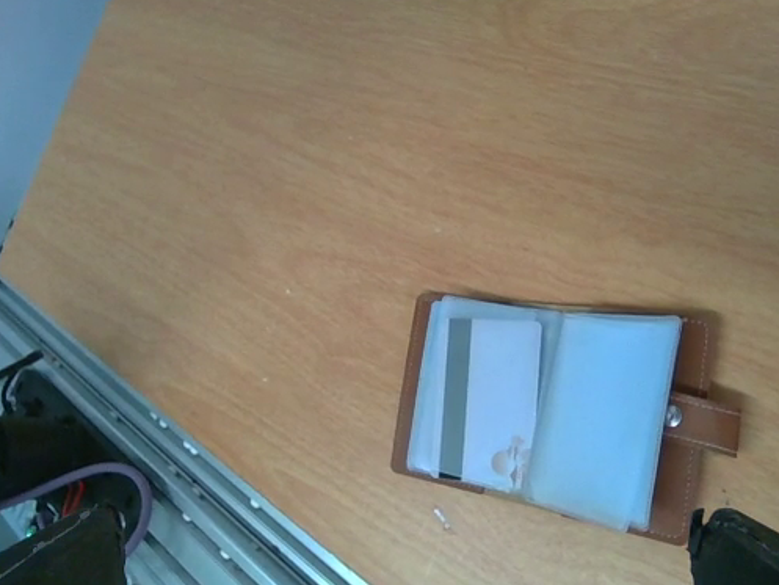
If a robot cleared objects in order of distance from the camera, farthest first, would the brown wallet @ (x=701, y=422) be cleared before the aluminium rail @ (x=218, y=501)? Return JSON.
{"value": "no"}

Using only one horizontal arrow key, which one, right or left, walks a crosshair from the aluminium rail @ (x=218, y=501) onto the brown wallet @ (x=701, y=422)? Return JSON.
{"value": "right"}

If the whitish card @ (x=492, y=399) and the brown wallet @ (x=701, y=422) swapped places, which way would the whitish card @ (x=492, y=399) have to move across the image, right or left? Return JSON.
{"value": "right"}

If an object sitting exactly at the photo's centre swapped places with the aluminium rail @ (x=218, y=501), which way would that object move, left or right? Return JSON.
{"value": "left"}

Picture a shutter sliding down over the image from the top. Which gets covered first: the aluminium rail @ (x=218, y=501) or the whitish card @ (x=492, y=399)? Return JSON.
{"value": "the whitish card"}

Turn the image a quarter turn anticlockwise: which of the whitish card @ (x=492, y=399) or the aluminium rail @ (x=218, y=501) is then nearer the left-hand edge? Return JSON.
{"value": "the whitish card"}

